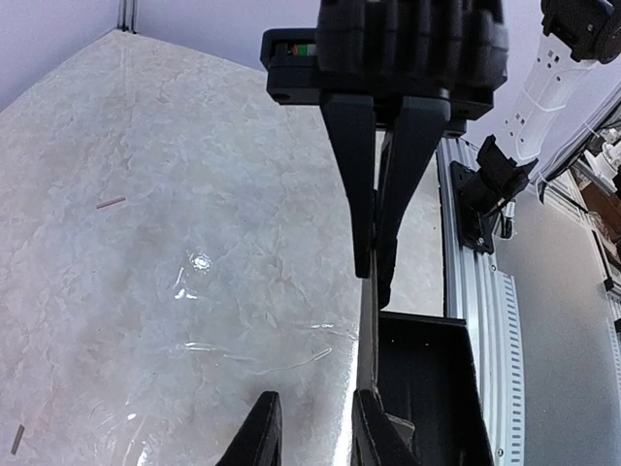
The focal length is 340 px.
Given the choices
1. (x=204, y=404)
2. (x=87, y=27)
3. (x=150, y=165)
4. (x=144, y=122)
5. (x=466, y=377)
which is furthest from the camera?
(x=87, y=27)

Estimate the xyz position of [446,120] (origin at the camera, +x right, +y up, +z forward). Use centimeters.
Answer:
(5.0, 4.1, 11.5)

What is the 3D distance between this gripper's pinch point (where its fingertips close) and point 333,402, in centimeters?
24.0

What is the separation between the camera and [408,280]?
42.1 cm

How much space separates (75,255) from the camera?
0.966 ft

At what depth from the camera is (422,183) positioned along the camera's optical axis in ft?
1.80

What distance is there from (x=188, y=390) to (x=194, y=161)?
10.88 inches

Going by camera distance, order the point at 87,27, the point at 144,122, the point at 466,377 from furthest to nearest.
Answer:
1. the point at 87,27
2. the point at 144,122
3. the point at 466,377

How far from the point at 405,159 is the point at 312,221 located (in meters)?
0.30

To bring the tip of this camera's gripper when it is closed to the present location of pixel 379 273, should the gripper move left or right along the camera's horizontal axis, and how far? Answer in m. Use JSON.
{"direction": "right", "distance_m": 0.028}

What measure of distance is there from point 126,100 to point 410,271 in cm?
47.7

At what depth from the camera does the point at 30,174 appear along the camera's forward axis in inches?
12.58

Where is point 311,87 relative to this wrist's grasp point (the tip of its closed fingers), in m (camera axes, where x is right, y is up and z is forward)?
(-0.001, 0.105, 0.026)

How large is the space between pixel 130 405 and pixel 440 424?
249 mm

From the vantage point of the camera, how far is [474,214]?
1.710 ft

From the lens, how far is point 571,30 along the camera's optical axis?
0.785 feet

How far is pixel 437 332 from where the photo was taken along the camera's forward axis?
0.779 ft

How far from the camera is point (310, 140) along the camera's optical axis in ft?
1.68

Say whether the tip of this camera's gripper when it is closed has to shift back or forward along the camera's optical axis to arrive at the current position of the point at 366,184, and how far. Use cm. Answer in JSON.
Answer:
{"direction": "forward", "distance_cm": 3.5}

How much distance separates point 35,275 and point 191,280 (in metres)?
0.17

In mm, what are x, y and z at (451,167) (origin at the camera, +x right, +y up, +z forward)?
(262, 124, 599)

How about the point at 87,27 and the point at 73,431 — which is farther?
the point at 87,27

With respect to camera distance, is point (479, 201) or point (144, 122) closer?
point (144, 122)

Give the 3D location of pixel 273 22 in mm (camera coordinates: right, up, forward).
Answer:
(-74, 405, 571)

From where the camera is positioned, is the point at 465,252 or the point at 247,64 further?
the point at 247,64

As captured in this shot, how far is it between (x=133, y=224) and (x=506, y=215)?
603 mm

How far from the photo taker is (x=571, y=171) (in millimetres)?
974
